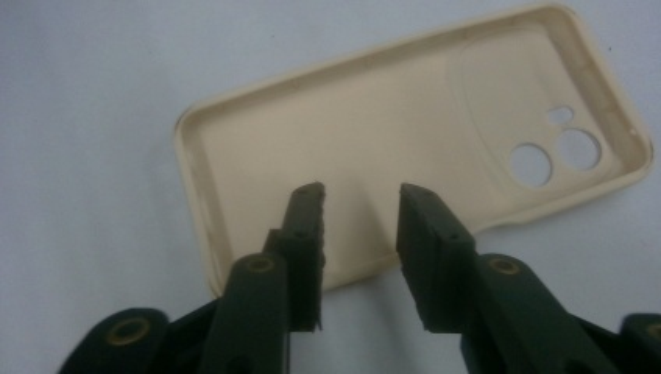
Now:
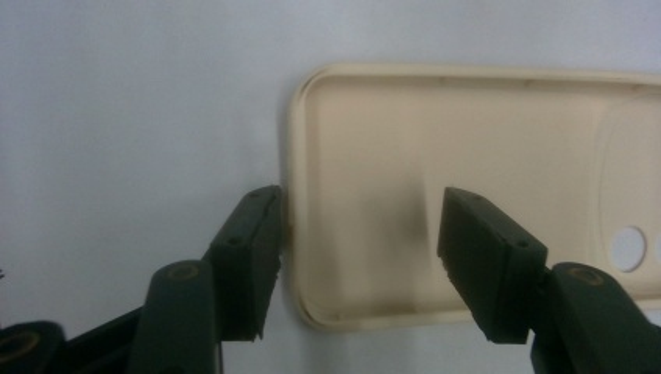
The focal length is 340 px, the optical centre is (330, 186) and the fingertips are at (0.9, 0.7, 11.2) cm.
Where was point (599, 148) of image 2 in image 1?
[456, 93]
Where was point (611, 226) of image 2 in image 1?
[503, 153]
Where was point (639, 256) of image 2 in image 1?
[547, 166]
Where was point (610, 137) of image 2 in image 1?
[462, 81]
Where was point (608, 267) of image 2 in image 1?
[521, 189]
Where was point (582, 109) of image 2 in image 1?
[424, 69]
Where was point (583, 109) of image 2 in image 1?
[426, 69]
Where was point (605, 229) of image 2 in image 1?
[499, 158]
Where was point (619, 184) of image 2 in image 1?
[490, 113]
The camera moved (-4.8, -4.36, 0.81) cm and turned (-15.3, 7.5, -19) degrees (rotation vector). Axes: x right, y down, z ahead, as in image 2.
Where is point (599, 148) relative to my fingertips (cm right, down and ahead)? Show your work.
Same point in image 1: (456, 93)
Lens distortion: small
Corrected for the turn = (456, 93) rotated by (15.3, -7.5, 19) degrees = (457, 38)
Disparity in x = 457 - 599 = -142 px
Pixels from centre = 457 - 330 = 127 px
Depth = (focal length · move right - pixels from centre · move ahead) / disparity = (340 · (-4.8) - 127 · 0.81) / (-142) = (-1632 - 102.87) / (-142) = -1734.87 / (-142) = 12.2 cm
Right of the camera ≈ 9.8 cm
Down from the camera ≈ -1.4 cm
From the fingertips = (right, down, depth) - fingertips = (9.8, -1.4, 12.2) - (0.9, 0.7, 11.2) = (8.9, -2.1, 1.0) cm
Between the fingers? no
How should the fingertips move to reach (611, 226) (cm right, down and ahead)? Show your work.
Same point in image 1: (503, 153)
Lens distortion: small
Corrected for the turn = (503, 153) rotated by (15.3, -7.5, 19) degrees = (472, 115)
Disparity in x = 472 - 611 = -139 px
Pixels from centre = 472 - 330 = 142 px
Depth = (focal length · move right - pixels from centre · move ahead) / disparity = (340 · (-4.8) - 142 · 0.81) / (-139) = (-1632 - 115.02) / (-139) = -1747.02 / (-139) = 12.6 cm
Right of the camera ≈ 10.6 cm
Down from the camera ≈ 1.5 cm
From the fingertips = (right, down, depth) - fingertips = (10.6, 1.5, 12.6) - (0.9, 0.7, 11.2) = (9.7, 0.8, 1.4) cm
Between the fingers? no
